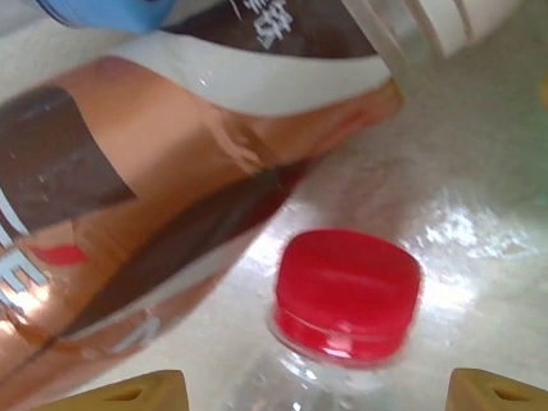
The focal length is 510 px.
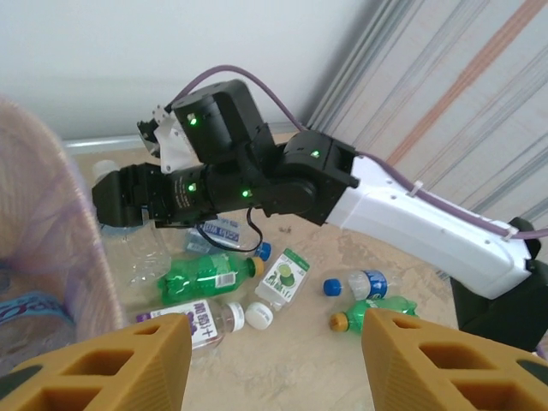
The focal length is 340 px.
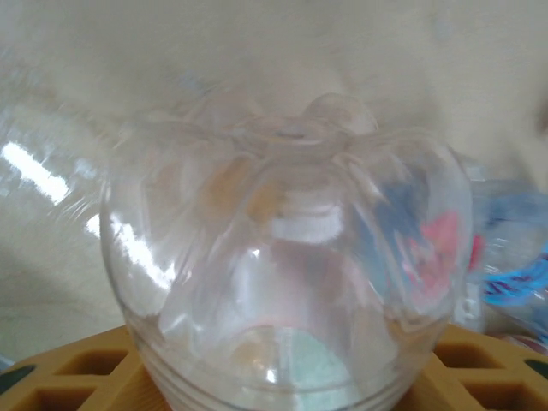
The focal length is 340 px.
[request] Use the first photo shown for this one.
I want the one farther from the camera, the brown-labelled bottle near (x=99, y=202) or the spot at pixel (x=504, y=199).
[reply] The spot at pixel (x=504, y=199)
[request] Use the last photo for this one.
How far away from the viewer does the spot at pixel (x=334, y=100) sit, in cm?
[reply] 18.6 cm
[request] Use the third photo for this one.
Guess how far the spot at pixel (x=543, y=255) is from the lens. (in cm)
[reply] 19.8 cm
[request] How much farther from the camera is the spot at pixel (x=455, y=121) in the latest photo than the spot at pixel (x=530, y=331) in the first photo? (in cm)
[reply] 8.5 cm
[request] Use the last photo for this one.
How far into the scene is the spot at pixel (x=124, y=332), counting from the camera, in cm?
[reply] 7.9 cm
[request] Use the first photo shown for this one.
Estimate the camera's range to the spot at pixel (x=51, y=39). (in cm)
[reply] 13.0 cm
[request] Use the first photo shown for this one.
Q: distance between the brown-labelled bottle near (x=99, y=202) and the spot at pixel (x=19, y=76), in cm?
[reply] 7.2 cm
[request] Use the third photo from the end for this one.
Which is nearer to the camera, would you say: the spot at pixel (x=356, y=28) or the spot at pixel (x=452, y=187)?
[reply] The spot at pixel (x=356, y=28)
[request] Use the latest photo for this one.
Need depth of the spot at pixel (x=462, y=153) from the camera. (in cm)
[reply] 22.3 cm
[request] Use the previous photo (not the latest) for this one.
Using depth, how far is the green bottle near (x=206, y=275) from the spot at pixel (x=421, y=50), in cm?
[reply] 71.0 cm
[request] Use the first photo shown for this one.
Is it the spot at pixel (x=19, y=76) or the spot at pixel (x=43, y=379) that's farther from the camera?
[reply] The spot at pixel (x=19, y=76)
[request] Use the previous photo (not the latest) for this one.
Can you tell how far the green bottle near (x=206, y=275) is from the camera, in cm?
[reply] 46.3 cm
